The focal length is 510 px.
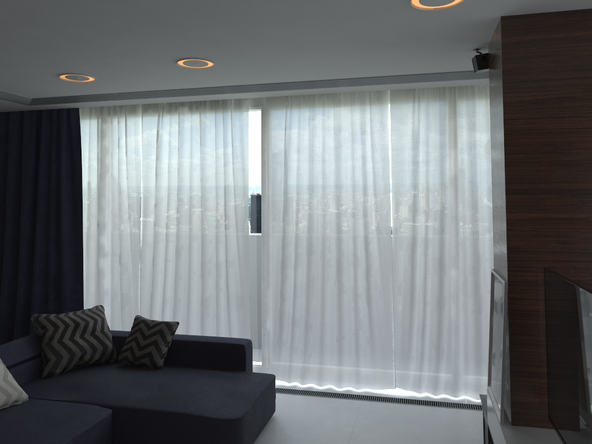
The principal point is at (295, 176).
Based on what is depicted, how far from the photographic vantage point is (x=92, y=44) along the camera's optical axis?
3034mm

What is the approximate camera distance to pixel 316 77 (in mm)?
3875

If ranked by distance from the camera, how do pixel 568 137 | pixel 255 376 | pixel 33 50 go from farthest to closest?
pixel 255 376, pixel 33 50, pixel 568 137

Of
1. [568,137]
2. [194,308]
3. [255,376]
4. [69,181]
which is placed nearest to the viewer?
[568,137]

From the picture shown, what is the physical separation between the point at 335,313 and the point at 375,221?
0.87 metres

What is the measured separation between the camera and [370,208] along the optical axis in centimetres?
441

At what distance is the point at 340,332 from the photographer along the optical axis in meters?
4.37

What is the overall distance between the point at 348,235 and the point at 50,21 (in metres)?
2.84

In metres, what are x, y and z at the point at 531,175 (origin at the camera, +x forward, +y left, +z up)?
(2.54, -1.17, 0.00)

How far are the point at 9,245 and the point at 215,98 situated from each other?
2646mm

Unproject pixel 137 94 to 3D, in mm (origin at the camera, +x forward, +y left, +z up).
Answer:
(4445, 1376, 713)

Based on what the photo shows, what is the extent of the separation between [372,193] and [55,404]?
9.22 feet

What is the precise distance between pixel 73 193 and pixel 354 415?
11.1 ft

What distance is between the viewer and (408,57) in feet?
11.0

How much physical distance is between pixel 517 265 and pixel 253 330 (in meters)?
2.85

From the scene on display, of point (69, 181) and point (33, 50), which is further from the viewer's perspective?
point (69, 181)

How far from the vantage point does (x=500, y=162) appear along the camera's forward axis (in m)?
2.69

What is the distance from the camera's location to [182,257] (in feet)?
15.9

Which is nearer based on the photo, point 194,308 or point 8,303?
point 194,308

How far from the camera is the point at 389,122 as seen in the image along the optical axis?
181 inches

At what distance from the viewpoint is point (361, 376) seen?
4344 millimetres

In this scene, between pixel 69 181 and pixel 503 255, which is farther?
pixel 69 181

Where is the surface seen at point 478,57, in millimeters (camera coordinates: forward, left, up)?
(3138, -1124, 731)
